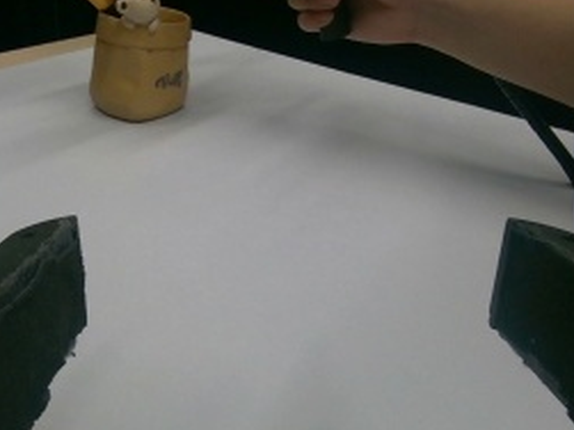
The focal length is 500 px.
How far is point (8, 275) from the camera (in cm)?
7.3
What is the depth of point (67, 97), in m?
0.433
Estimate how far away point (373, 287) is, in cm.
27.1
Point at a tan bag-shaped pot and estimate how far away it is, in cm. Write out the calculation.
Position in the image: (138, 78)
Opposite edges: (93, 61), (187, 66)
Size in the image = √((187 - 93)² + (66 - 61)²) = 94 px
Real size ≈ 7.5 cm
Depth = focal length · real size / size in the image = 500 · 7.5 / 94 = 39.9 cm
